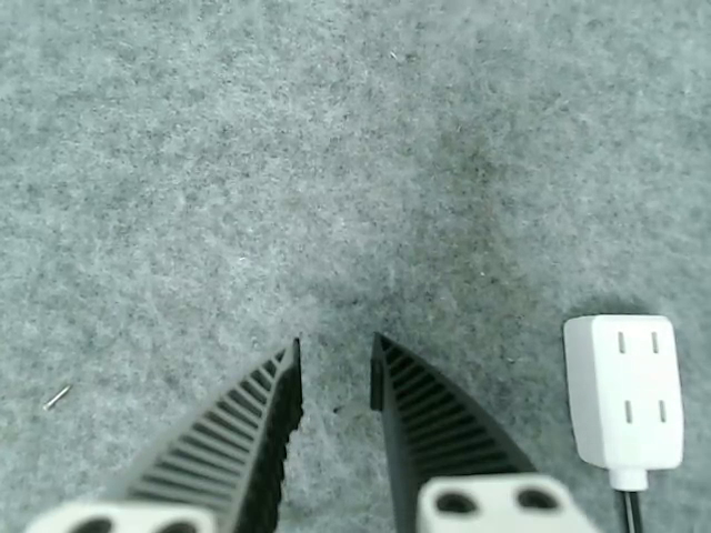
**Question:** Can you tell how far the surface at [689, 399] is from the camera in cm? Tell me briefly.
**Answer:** 15.9 cm, roughly.

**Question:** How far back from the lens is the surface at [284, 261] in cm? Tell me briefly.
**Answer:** Maybe 14.9 cm.

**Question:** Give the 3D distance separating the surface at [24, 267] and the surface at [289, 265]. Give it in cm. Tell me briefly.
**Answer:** Estimated: 7.5 cm.

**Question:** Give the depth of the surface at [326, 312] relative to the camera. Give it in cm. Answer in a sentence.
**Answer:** The surface at [326, 312] sits about 14.9 cm away.

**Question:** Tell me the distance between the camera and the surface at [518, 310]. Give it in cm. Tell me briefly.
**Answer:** 15.4 cm from the camera.

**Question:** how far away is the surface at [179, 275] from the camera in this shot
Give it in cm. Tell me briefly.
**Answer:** 14.7 cm, roughly.

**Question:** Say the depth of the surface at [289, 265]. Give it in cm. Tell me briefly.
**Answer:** About 14.9 cm.

